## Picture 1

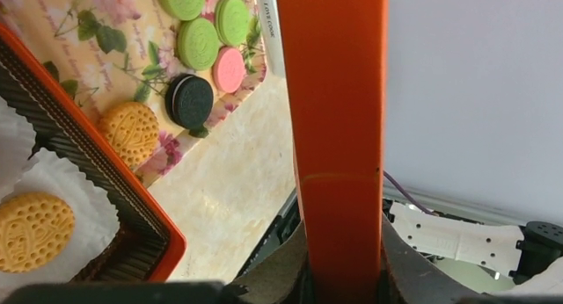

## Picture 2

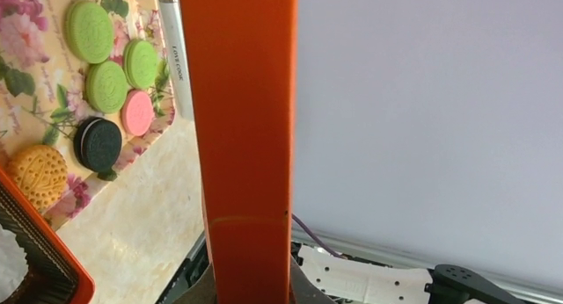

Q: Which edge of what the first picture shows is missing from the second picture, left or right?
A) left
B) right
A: A) left
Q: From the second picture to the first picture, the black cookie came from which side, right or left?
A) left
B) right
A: A) left
